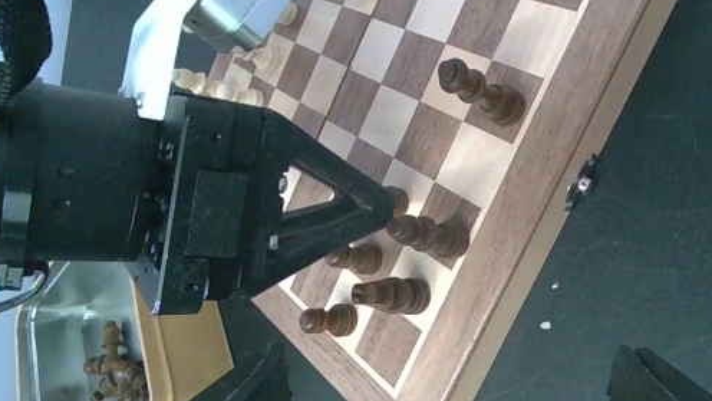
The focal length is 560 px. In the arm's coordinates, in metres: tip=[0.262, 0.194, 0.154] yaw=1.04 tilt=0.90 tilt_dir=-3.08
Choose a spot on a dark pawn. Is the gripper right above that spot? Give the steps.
Dark pawn: at (501, 104)
Going straight down, the gripper lands at: (674, 352)
Gap right in the image ≈ -0.048 m
Gap up in the image ≈ 0.098 m
Image right, in the arm's axes = (cos(yaw), sin(yaw)) = (cos(1.04), sin(1.04)) = (0.506, 0.862)
Image up, in the arm's axes = (-sin(yaw), cos(yaw)) = (-0.862, 0.506)
Move = gap right * image right + gap up * image up = -0.048 * (0.506, 0.862) + 0.098 * (-0.862, 0.506) = (-0.109, 0.008) m
New position = tip + move = (0.262, 0.194) + (-0.109, 0.008) = (0.153, 0.202) m
Length of the move = sqrt((-0.109)^2 + 0.008^2) = 0.109 m
Lined up (within 0.02 m)? 0.109 >= 0.02, so no
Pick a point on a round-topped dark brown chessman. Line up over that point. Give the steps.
Round-topped dark brown chessman: at (339, 321)
Going straight down, the gripper lands at: (674, 352)
Gap right in the image ≈ -0.143 m
Gap up in the image ≈ 0.013 m
Image right, in the arm's axes = (cos(yaw), sin(yaw)) = (cos(1.04), sin(1.04)) = (0.506, 0.862)
Image up, in the arm's axes = (-sin(yaw), cos(yaw)) = (-0.862, 0.506)
Move = gap right * image right + gap up * image up = -0.143 * (0.506, 0.862) + 0.013 * (-0.862, 0.506) = (-0.084, -0.117) m
New position = tip + move = (0.262, 0.194) + (-0.084, -0.117) = (0.178, 0.077) m
Length of the move = sqrt((-0.084)^2 + (-0.117)^2) = 0.144 m
Already lined up (within 0.02 m)? 0.144 >= 0.02, so no
